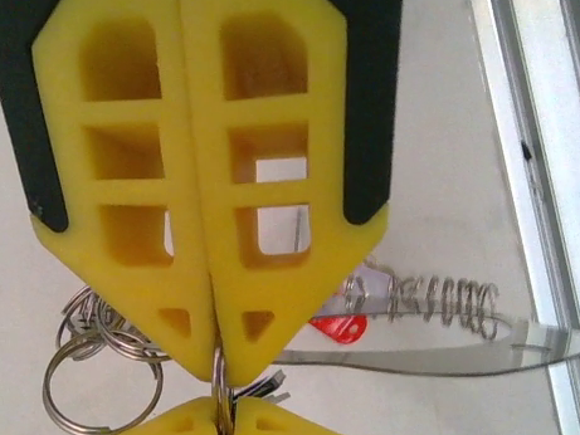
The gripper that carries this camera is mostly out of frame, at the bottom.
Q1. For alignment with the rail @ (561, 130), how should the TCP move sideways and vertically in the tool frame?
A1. Move 0.164m right and 0.017m up to align with the rail @ (561, 130).

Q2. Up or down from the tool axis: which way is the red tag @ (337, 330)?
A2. To aim directly at the red tag @ (337, 330), the end effector must shift, in its own frame, down.

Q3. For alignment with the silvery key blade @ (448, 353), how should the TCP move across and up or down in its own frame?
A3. The in-plane displacement from the gripper axis to the silvery key blade @ (448, 353) amounts to 0.114m right and 0.090m down.

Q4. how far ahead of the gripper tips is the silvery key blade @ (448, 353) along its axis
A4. The silvery key blade @ (448, 353) is 0.135m ahead.

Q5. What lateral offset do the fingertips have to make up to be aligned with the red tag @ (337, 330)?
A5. Roughly 0.059m right.

